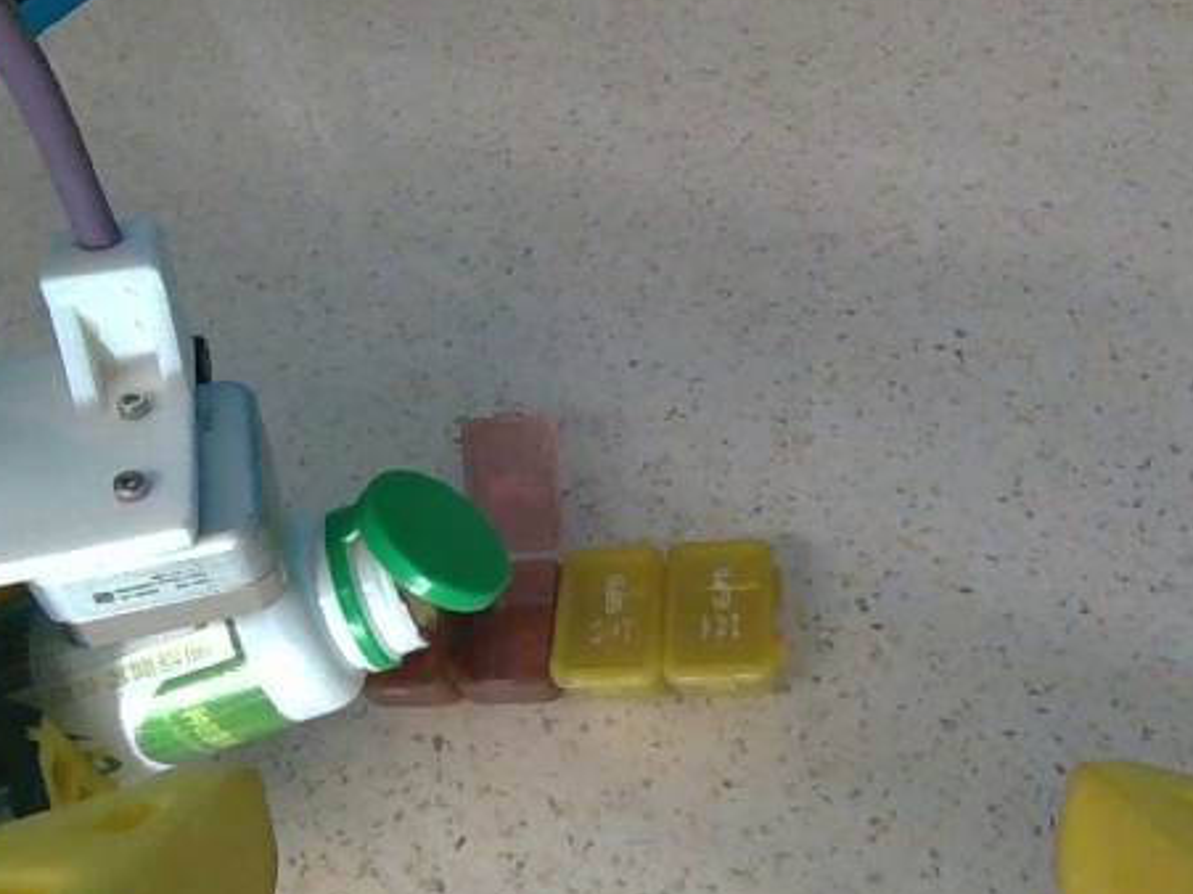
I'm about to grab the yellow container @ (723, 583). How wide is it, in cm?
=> Something like 2.8 cm.
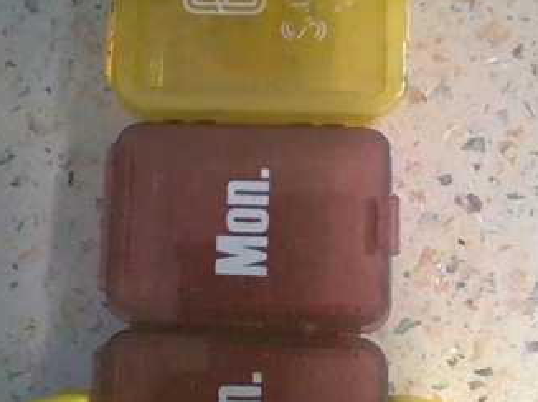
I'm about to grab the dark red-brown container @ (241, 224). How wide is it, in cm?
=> Something like 2.7 cm.
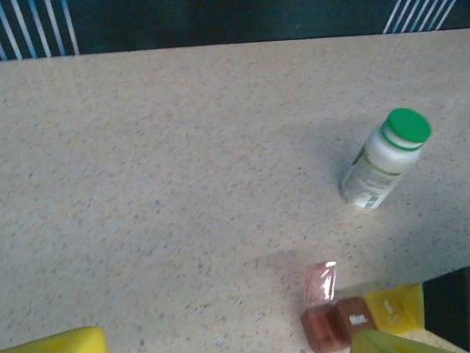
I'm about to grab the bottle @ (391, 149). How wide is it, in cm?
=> Something like 4.5 cm.
